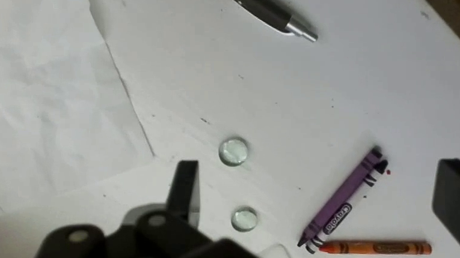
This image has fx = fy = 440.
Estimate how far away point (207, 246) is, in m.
0.098
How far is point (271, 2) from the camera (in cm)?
27.0
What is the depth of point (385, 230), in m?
0.338
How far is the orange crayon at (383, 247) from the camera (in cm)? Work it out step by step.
Actual size ≈ 8.8 cm
Edges: (320, 247), (431, 248)
Size in the image = √((431 - 320)² + (248 - 247)²) = 111 px
Depth = focal length · actual size / size in the image = 440 · 8.8 / 111 = 34.9 cm
